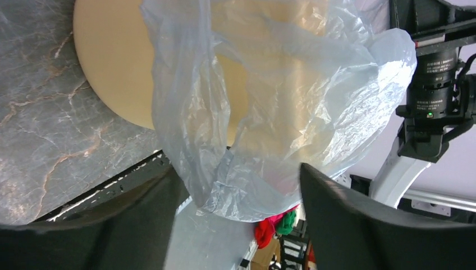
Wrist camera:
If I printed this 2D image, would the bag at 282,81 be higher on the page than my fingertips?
yes
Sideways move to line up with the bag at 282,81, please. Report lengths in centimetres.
2.2 centimetres right
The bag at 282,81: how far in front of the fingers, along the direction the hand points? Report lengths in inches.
approx. 0.7 inches
